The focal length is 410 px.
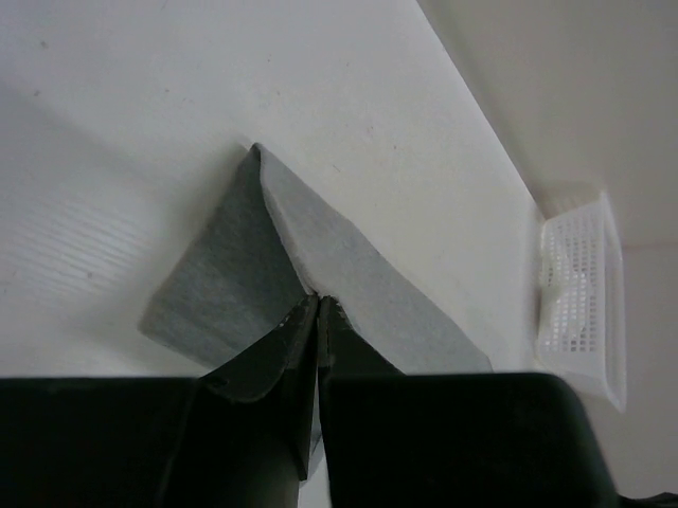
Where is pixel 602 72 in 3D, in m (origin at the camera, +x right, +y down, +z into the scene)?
(0.348, -0.241, 0.524)

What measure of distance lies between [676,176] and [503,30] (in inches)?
15.79

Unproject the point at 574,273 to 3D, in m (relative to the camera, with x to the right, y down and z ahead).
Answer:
(0.413, 0.023, 0.695)

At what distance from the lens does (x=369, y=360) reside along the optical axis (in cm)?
8.6

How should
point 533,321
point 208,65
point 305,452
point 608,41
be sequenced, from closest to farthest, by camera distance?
point 305,452, point 208,65, point 608,41, point 533,321

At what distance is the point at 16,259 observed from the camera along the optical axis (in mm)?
178

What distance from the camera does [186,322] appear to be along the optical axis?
23.5 centimetres

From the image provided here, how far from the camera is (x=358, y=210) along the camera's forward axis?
36.1 cm

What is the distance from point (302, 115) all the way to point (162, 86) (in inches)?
4.44

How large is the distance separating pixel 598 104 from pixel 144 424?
0.701 metres

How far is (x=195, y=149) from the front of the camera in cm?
24.8

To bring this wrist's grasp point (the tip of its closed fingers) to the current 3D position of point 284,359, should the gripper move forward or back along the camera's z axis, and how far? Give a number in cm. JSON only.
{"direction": "back", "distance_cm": 6.2}

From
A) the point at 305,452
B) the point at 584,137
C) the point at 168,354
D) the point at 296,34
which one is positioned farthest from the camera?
the point at 584,137

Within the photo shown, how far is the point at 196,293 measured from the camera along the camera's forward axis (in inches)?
9.46

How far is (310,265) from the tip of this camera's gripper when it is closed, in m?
0.159

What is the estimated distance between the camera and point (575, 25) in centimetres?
47.9

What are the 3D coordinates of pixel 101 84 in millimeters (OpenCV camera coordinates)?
(-118, -91, 210)

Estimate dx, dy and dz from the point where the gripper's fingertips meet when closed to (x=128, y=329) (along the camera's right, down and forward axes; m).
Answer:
(-0.099, 0.019, 0.062)

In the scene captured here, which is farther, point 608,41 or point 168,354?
point 608,41

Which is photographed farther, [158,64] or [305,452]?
[158,64]

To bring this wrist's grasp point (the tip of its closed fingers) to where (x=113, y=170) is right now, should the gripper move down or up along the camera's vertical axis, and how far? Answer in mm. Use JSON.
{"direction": "up", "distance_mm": 63}

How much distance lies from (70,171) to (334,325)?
0.538ft

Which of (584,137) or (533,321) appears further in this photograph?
(533,321)

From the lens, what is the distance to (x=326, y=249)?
0.322m

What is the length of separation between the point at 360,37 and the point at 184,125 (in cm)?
22.3

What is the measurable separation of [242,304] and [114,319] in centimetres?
7.7

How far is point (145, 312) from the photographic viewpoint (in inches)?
8.57
